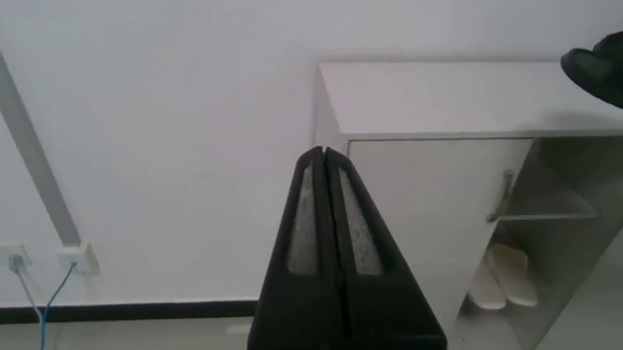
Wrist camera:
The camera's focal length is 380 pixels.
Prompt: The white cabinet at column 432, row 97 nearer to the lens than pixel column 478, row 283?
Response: yes

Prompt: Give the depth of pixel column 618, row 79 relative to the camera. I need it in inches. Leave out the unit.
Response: 9.4

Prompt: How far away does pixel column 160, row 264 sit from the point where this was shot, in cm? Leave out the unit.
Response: 77.3

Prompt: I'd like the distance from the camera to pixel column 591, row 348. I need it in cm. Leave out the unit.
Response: 61.4

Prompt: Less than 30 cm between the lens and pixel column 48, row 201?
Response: no

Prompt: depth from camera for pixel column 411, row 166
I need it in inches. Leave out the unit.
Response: 15.9

